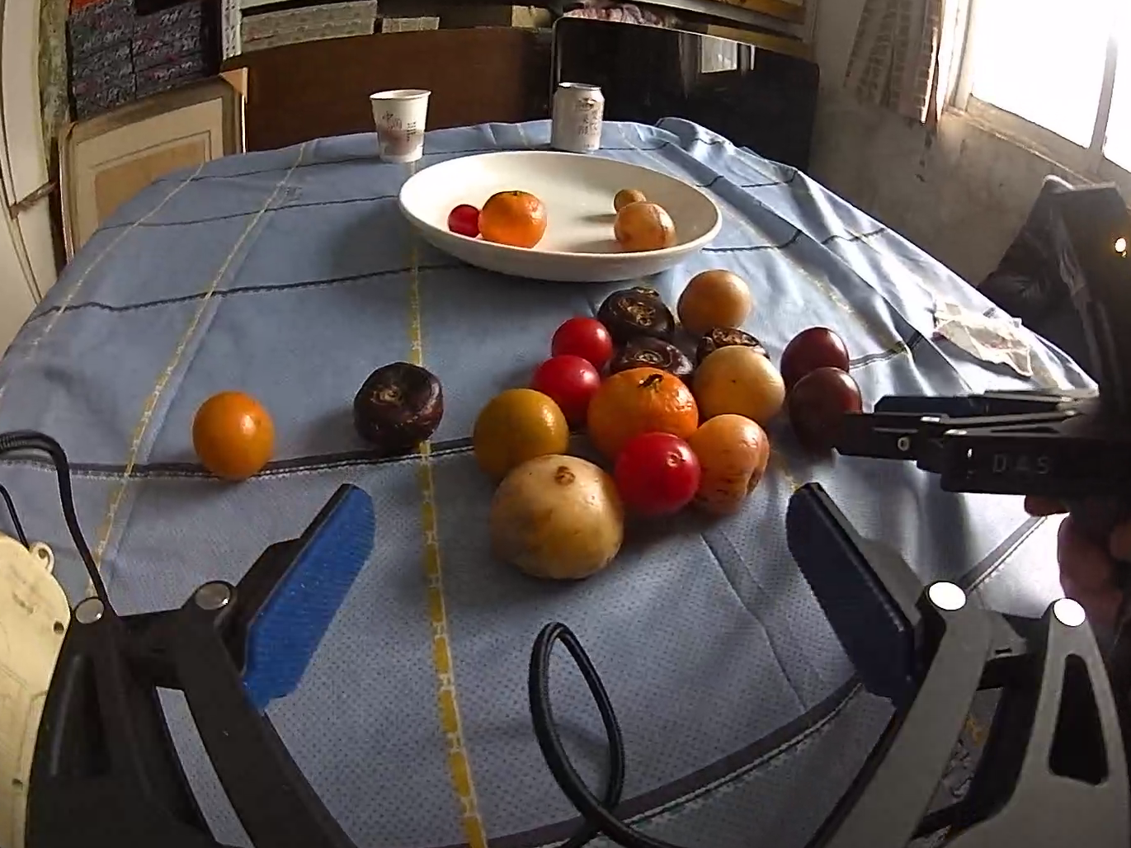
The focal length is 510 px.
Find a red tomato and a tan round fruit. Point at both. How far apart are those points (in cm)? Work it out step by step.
Red tomato: pixel (657, 469), depth ≈ 16.5 cm
Tan round fruit: pixel (556, 511), depth ≈ 15.3 cm
Gap in the image plane ≈ 3.5 cm
Depth gap = 16.5 - 15.3 = 1.2 cm
Total distance = √(gap in the image plane² + depth gap²) = √(3.5² + 1.2²) = 3.7 cm
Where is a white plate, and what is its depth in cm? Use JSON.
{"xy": [575, 186], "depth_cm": 48.5}
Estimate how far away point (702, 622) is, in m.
0.149
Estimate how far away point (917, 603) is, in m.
0.061
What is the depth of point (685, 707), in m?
0.121
